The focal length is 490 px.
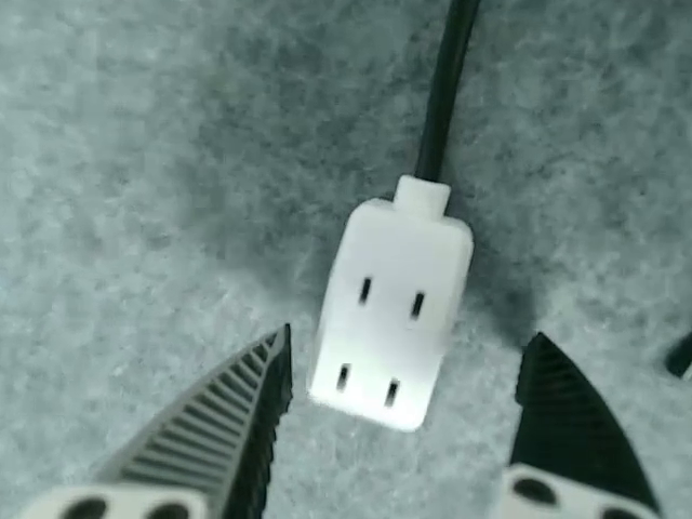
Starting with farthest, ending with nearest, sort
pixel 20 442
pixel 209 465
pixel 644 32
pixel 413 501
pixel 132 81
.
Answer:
1. pixel 20 442
2. pixel 413 501
3. pixel 132 81
4. pixel 644 32
5. pixel 209 465

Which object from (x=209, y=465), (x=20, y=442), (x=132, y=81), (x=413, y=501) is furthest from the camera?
(x=20, y=442)

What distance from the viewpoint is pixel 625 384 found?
12.8cm

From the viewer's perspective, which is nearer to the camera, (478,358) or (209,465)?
(209,465)

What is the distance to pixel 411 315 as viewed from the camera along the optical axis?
108 mm

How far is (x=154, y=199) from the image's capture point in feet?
0.461

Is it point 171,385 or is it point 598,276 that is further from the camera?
point 171,385

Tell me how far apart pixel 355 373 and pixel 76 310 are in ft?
0.333

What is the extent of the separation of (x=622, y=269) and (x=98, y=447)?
0.180 meters

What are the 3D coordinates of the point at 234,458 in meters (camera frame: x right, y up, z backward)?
(-0.019, -0.033, -0.083)

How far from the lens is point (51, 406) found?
0.176 meters

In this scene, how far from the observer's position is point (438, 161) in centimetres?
11.4

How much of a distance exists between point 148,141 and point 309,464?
11.1cm

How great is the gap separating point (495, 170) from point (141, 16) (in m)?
0.097

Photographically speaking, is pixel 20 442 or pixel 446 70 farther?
pixel 20 442

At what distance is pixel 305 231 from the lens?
134mm

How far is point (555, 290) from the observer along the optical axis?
12.4 centimetres

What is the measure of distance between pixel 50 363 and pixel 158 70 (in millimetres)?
109

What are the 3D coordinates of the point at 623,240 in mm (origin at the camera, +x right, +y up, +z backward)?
(67, 5, -116)

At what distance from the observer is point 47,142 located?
14.2 centimetres

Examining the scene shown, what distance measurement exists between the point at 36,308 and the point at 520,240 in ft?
0.504

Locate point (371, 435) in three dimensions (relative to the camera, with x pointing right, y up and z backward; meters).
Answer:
(0.009, -0.054, -0.151)

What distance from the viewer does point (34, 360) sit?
171 millimetres
